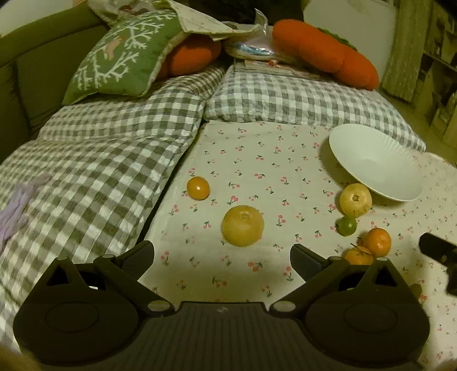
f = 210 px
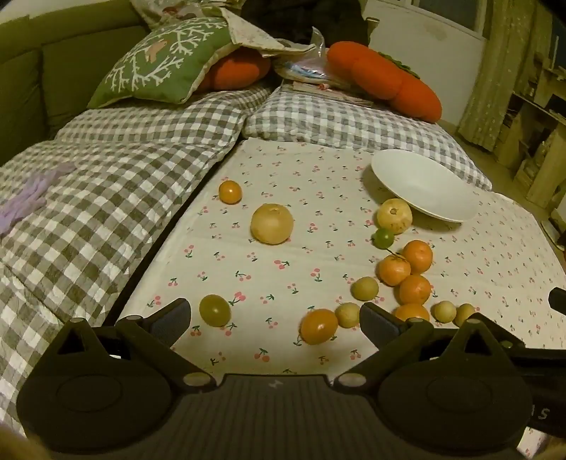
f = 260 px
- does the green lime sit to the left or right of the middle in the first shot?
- right
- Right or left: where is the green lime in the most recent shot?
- right
